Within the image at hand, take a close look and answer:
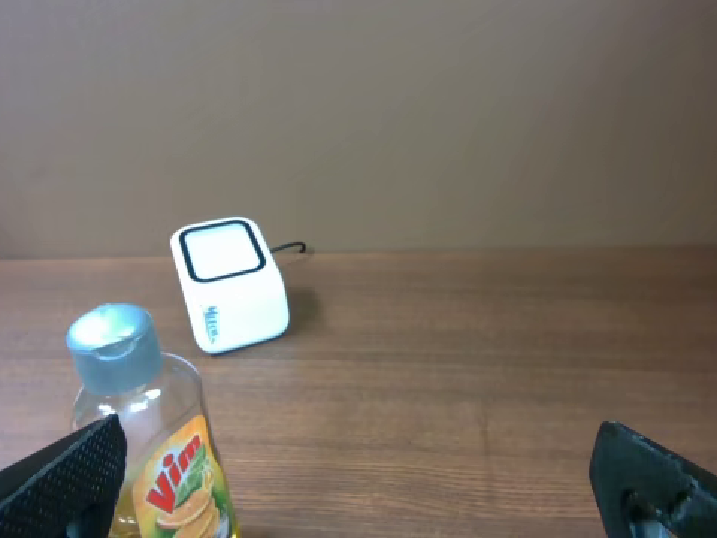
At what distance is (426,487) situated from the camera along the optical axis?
306 mm

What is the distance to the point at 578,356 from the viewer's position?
1.368ft

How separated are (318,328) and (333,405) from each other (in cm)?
11.3

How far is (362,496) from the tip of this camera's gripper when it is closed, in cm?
23.5

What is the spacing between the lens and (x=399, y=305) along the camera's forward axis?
1.672 feet

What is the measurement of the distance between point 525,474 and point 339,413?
0.451 ft

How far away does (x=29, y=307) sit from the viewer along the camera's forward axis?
549mm

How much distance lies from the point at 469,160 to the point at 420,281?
0.156 m

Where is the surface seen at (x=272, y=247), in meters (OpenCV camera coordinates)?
(-0.114, -0.029, 0.646)

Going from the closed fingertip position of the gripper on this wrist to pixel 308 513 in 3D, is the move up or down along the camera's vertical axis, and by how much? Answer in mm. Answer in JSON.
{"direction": "down", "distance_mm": 114}

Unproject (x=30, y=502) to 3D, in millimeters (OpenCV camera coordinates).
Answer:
(-47, 33, 68)

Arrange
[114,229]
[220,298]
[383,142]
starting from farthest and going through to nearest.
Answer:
[114,229], [383,142], [220,298]

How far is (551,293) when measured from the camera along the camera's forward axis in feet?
1.692

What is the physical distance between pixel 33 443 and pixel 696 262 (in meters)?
0.684

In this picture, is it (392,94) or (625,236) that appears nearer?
(392,94)

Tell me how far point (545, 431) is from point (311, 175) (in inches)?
15.41

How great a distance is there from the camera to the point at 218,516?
237mm

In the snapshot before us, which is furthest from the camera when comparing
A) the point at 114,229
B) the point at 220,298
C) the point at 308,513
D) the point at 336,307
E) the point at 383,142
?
the point at 114,229

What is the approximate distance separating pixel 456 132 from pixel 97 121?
43.1cm

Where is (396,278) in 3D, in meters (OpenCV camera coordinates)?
(0.044, 0.011, 0.562)

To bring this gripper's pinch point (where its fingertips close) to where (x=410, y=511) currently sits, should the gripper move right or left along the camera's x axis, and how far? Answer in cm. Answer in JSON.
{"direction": "right", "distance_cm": 3.2}

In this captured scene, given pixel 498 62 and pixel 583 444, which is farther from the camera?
pixel 498 62

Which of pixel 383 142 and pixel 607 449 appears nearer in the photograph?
pixel 607 449

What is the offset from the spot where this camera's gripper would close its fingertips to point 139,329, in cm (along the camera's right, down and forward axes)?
(-8.4, -1.1, 9.1)

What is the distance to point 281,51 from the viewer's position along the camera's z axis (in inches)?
21.02

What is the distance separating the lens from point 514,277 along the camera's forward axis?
55.1cm

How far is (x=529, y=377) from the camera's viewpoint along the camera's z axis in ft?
1.299
